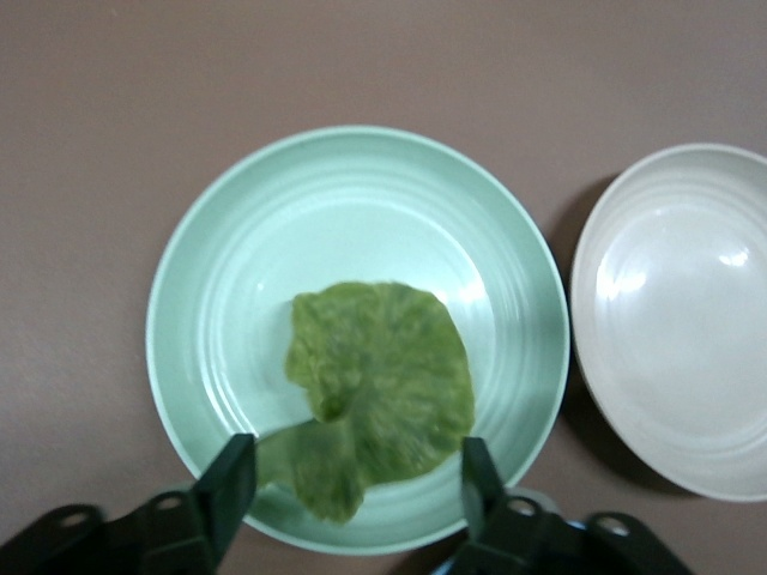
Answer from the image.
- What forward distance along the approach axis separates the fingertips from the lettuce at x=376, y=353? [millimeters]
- Approx. 59 millimeters.
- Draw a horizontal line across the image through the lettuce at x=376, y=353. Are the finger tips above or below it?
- Below.
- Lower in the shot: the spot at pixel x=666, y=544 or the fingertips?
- The spot at pixel x=666, y=544.
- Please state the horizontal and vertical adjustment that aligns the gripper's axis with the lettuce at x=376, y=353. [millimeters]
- 5 millimeters right, 28 millimeters up.
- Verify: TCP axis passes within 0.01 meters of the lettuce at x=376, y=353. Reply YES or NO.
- NO.
